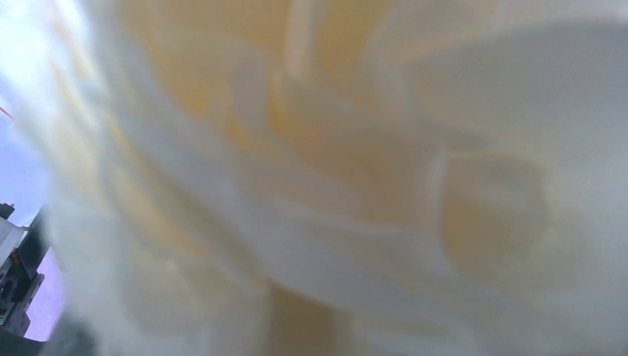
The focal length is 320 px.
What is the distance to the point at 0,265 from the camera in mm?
284
